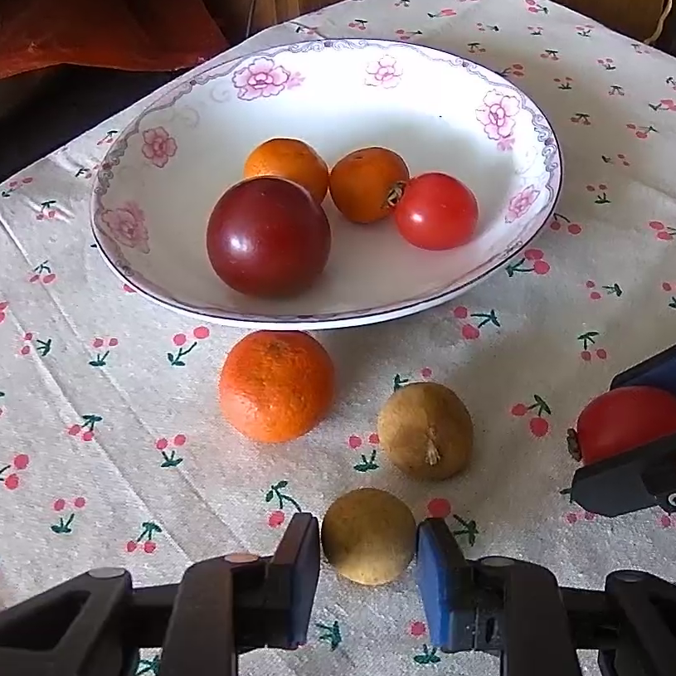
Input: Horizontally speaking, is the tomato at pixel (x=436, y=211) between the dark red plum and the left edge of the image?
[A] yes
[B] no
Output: [B]
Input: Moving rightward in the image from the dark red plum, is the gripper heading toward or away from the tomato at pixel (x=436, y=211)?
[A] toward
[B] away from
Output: [A]
